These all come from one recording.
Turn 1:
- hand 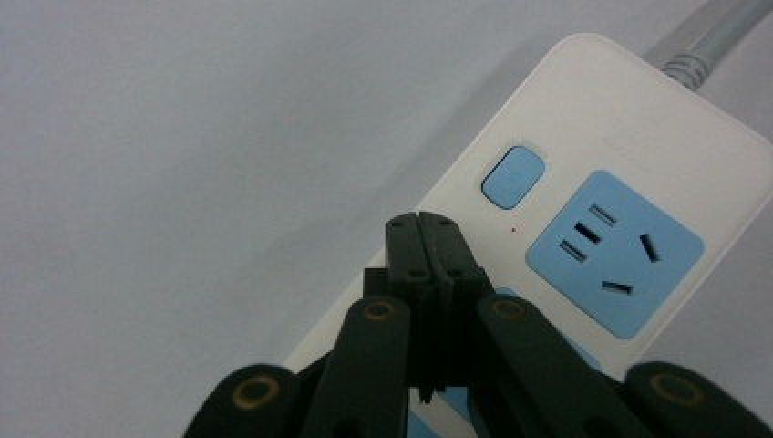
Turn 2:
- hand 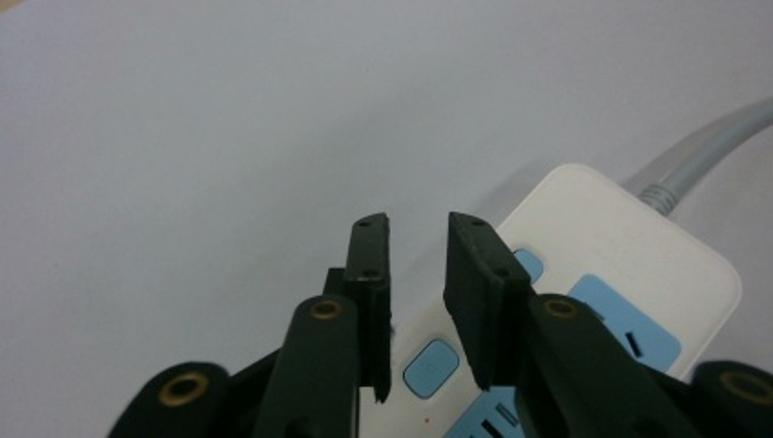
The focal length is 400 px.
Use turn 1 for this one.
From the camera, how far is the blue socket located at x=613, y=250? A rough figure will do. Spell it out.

Eleven centimetres

